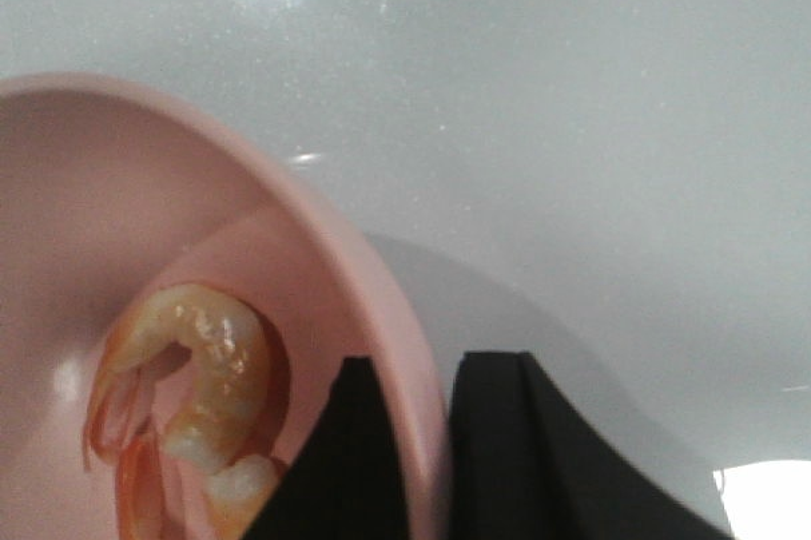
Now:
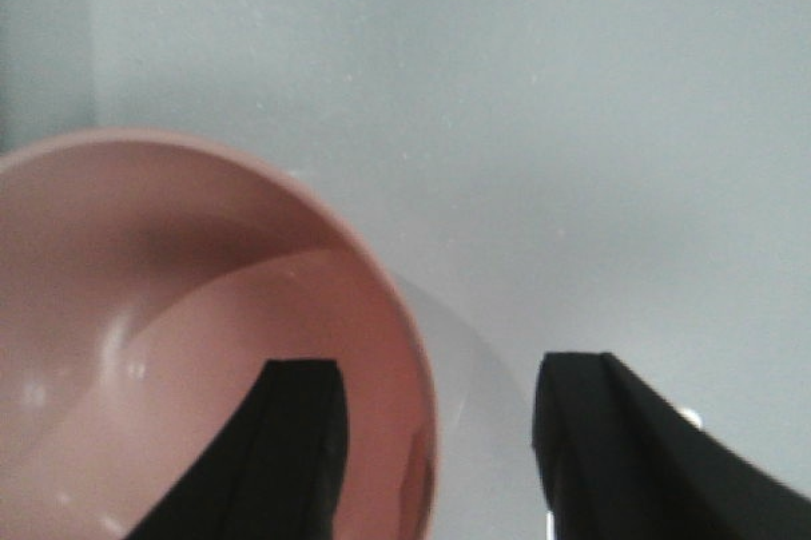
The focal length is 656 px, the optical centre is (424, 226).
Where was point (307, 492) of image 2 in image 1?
on the gripper
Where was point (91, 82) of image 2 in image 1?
out of view
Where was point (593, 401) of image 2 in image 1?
on the gripper
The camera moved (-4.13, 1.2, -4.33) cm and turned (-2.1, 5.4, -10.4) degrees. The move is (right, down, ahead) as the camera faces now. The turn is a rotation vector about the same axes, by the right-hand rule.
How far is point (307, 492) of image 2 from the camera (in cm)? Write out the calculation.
Match in image 1: it moves with the camera, so can't triangulate
Depth: about 9.2 cm
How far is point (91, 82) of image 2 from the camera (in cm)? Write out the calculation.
Match in image 1: out of view, so can't triangulate
Depth: about 20.1 cm
